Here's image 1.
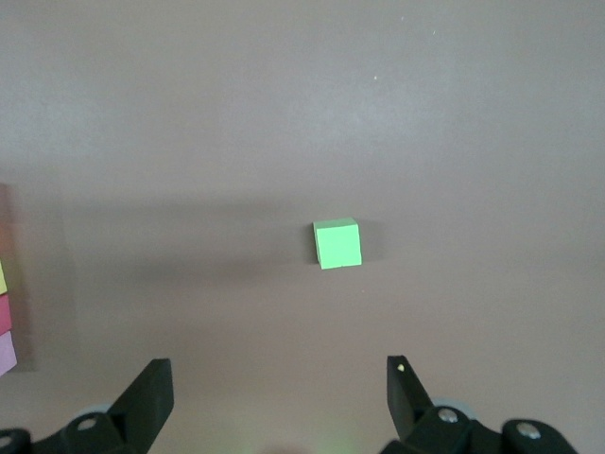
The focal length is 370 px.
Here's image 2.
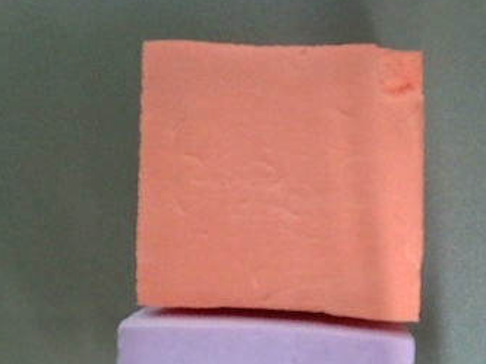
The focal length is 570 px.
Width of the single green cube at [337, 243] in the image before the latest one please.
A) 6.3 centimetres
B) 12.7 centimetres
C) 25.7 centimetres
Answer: A
